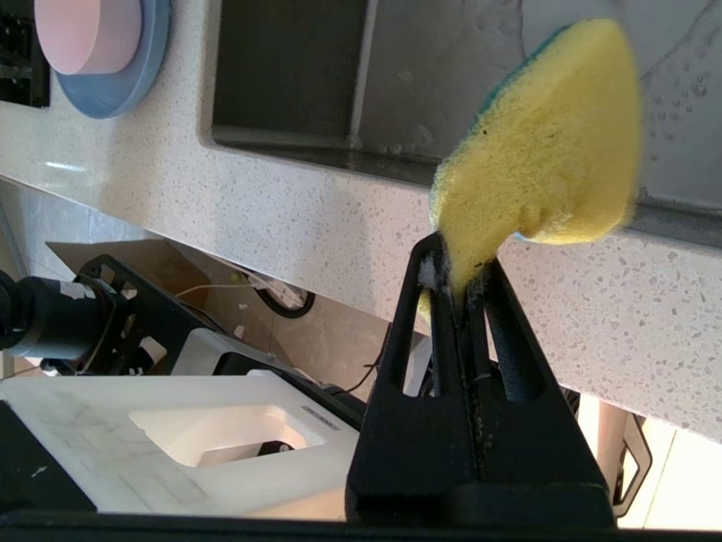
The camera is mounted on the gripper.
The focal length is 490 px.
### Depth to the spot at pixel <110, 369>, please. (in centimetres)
58.4

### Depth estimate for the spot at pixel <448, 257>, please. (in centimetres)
12.5

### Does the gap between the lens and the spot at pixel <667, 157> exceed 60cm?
no

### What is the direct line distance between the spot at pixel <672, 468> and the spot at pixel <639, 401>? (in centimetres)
91.1

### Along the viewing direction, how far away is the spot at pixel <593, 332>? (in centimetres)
27.8

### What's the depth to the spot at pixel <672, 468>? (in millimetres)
953

